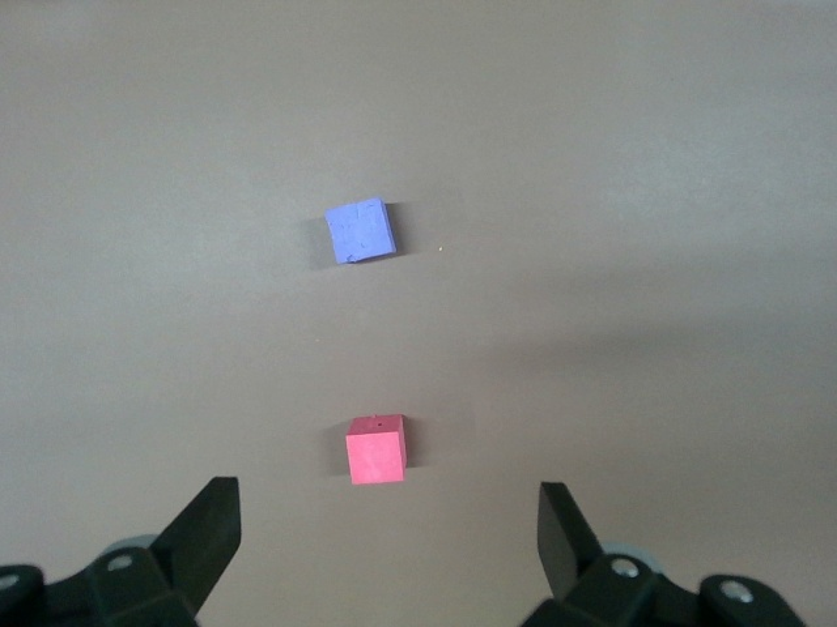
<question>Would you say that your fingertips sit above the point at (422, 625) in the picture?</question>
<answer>yes</answer>
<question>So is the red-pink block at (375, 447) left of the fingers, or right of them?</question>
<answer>left</answer>
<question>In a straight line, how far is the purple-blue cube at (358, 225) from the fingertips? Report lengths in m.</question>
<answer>0.416</answer>
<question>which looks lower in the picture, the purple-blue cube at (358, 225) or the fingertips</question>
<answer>the fingertips</answer>
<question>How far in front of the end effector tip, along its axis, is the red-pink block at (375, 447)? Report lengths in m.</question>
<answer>0.400</answer>
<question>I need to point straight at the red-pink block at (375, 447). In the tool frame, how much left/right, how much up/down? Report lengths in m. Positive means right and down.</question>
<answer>(-0.043, 0.119)</answer>
